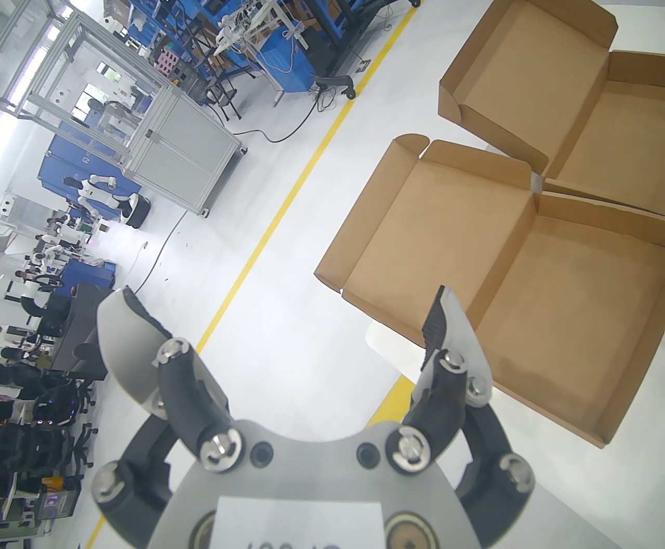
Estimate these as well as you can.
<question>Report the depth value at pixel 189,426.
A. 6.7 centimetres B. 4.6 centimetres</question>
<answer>A</answer>
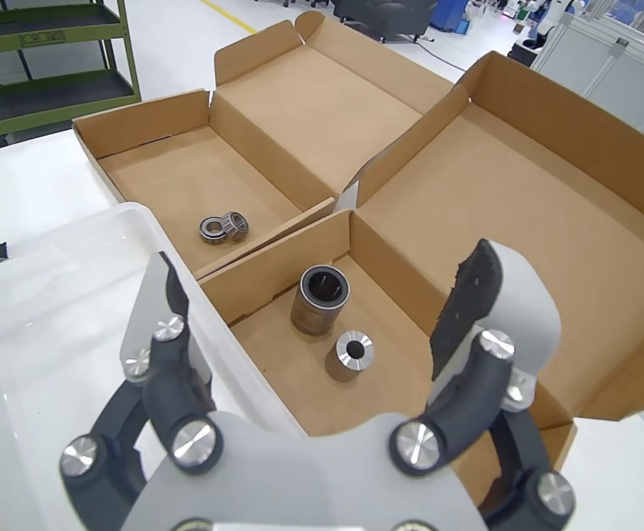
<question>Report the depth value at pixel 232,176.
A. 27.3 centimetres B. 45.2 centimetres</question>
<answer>B</answer>
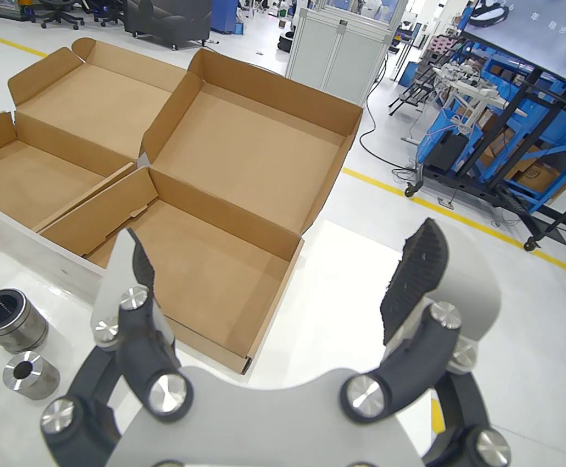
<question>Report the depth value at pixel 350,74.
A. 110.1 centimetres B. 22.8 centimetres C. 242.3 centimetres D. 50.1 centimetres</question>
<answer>C</answer>
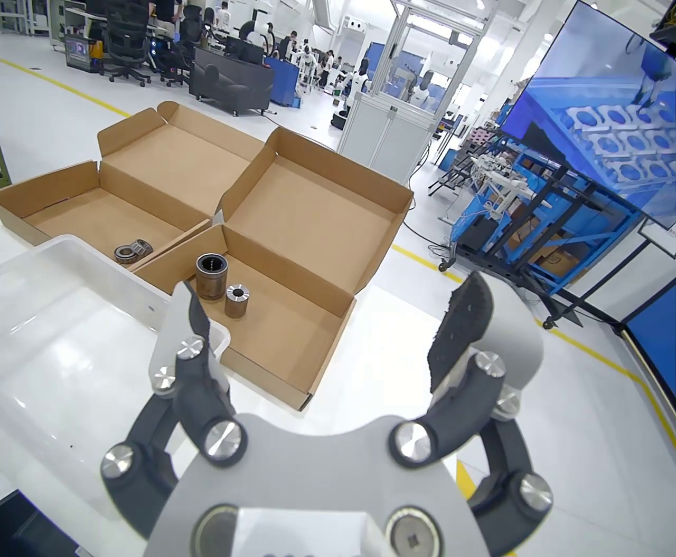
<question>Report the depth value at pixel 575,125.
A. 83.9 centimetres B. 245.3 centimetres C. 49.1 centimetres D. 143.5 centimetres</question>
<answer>D</answer>
